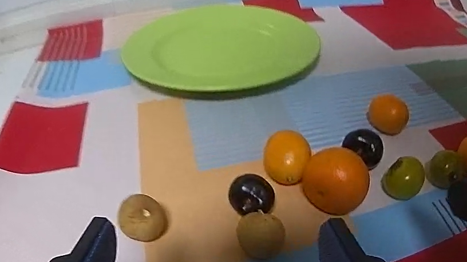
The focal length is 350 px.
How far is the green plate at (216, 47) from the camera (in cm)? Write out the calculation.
Real size ≈ 21.5 cm
Edges: (121, 55), (319, 41)
Size in the image = √((319 - 121)² + (55 - 41)²) = 198 px
Depth = focal length × real size / size in the image = 350 × 21.5 / 198 = 38.0 cm
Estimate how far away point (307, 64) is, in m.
0.323
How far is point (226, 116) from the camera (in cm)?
29.7
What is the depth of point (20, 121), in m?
0.294
